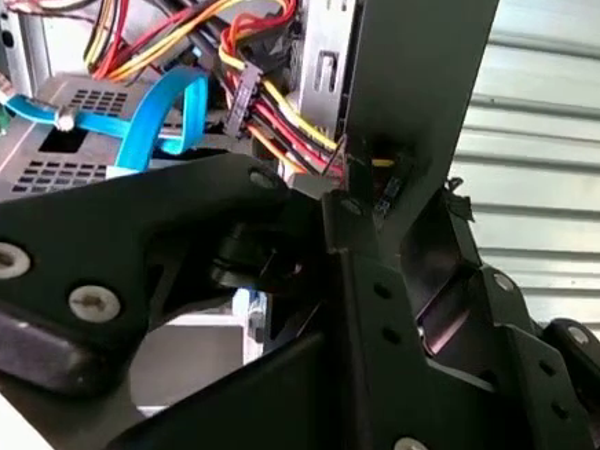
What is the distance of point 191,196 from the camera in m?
0.099

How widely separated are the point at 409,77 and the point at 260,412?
11.0 cm

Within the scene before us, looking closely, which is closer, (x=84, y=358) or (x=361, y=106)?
(x=84, y=358)

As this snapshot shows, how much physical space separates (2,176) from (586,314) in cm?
45.6

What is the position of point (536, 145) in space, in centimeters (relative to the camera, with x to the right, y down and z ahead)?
(16.3, -5.5, 36.5)

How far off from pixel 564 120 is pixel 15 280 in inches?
14.40

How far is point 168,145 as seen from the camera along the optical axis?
0.804 feet

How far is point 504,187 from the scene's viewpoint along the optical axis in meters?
0.383

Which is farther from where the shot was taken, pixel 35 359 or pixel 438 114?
pixel 438 114

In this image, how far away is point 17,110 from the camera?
0.829 feet

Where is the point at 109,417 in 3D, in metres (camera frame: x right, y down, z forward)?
(-0.024, 0.024, 0.070)

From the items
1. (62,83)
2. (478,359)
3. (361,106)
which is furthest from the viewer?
(62,83)

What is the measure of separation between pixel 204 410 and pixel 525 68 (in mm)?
329

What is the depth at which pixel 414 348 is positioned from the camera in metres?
0.083

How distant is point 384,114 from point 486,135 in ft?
0.743

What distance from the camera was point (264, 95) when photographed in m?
0.155

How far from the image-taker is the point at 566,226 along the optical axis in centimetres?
40.7

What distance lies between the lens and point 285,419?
0.071 metres

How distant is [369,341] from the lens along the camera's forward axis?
0.080 m

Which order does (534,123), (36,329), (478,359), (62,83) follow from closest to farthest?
(36,329)
(478,359)
(62,83)
(534,123)

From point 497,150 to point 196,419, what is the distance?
13.48 inches

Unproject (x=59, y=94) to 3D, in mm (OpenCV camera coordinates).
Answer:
(-118, -65, 282)

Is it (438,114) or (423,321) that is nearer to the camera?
(423,321)
